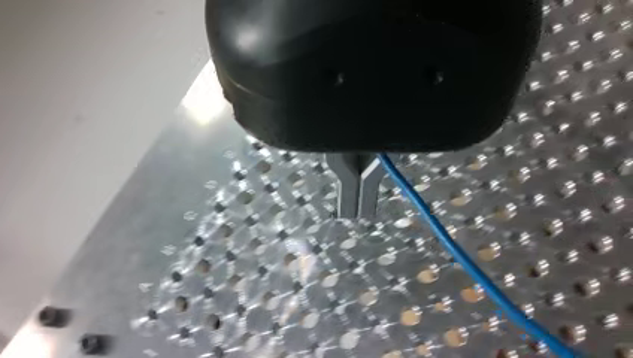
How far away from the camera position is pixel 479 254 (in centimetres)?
20.3

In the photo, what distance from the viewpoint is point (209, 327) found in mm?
213

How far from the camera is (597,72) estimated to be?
0.230 meters

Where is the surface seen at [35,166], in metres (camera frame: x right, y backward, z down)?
(-0.176, -0.280, -0.017)

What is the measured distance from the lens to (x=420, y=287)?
0.202 meters

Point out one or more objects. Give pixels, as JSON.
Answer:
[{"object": "blue cable", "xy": [463, 261]}]

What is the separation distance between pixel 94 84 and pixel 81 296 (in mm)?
144

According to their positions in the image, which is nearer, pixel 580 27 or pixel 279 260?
pixel 279 260

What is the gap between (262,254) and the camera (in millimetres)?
224

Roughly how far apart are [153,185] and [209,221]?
4.4cm

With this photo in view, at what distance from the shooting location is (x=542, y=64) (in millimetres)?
238

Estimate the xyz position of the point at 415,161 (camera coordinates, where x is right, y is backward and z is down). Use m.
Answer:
(0.047, -0.229, -0.016)

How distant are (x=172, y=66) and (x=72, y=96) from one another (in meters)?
0.071

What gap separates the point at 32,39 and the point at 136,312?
0.240 metres

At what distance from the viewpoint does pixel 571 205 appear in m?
0.205

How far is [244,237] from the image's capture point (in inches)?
9.02

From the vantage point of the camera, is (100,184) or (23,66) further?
(23,66)

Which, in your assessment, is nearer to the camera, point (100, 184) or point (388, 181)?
point (388, 181)
